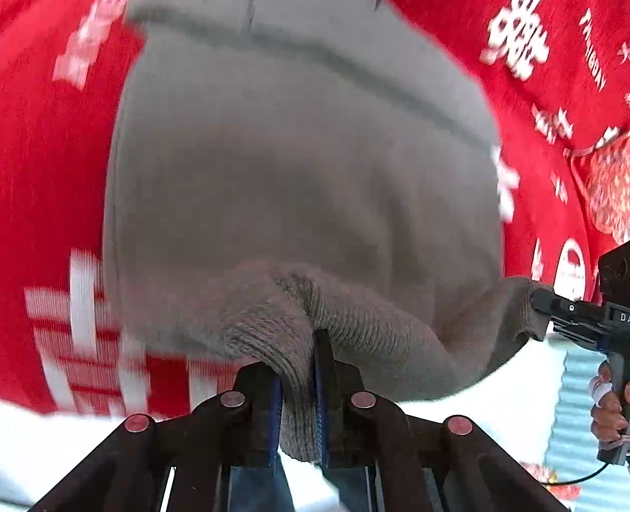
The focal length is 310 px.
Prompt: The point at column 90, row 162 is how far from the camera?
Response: About 6.0 in

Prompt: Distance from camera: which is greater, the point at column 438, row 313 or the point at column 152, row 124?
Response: The point at column 438, row 313

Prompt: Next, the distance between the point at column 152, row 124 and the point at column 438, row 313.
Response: About 11.0 in

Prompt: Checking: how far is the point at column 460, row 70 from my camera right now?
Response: About 15.7 in

